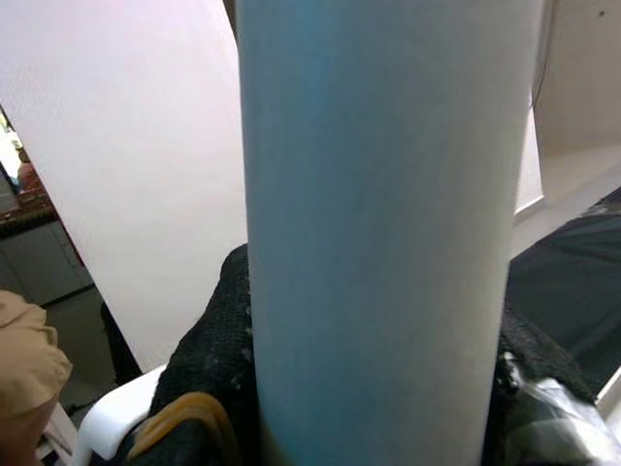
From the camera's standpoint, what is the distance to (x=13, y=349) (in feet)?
2.586

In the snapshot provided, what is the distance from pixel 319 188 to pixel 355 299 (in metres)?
0.017

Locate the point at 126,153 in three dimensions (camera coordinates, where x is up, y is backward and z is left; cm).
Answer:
(15.9, -82.9, 40.0)

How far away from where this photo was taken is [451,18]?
50mm

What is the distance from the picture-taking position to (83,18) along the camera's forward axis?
2.565 ft

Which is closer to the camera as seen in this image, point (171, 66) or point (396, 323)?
point (396, 323)

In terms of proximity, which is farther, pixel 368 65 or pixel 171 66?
pixel 171 66

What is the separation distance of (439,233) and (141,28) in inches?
37.42

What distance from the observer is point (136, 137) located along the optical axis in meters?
0.833

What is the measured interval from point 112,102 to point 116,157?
114mm

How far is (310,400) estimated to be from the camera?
55mm

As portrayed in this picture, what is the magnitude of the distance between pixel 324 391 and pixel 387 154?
34 mm

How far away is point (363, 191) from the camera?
0.055 m

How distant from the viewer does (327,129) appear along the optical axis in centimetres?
5.4

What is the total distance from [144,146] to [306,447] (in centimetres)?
89.0

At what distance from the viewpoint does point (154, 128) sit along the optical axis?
0.845 m

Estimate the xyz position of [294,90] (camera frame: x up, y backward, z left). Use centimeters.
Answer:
(1.9, -5.5, 0.3)

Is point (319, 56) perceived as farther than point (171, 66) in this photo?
No

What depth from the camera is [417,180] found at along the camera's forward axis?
0.054 meters

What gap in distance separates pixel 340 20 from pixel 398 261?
3.3 centimetres

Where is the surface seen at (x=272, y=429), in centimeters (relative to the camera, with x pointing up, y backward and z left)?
(-3.0, -5.9, 0.6)
